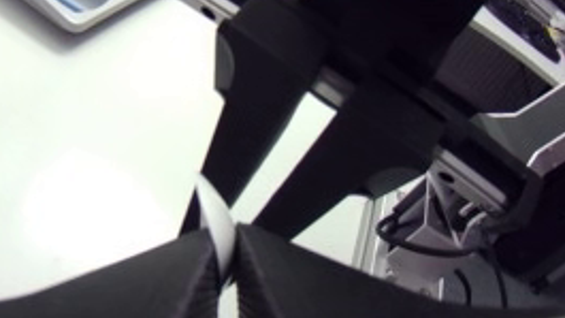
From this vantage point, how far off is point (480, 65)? 191.2 cm
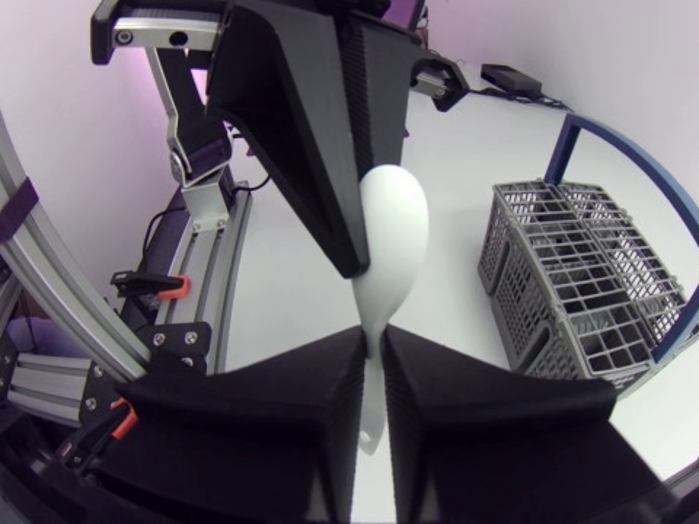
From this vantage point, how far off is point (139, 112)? 153.3 cm
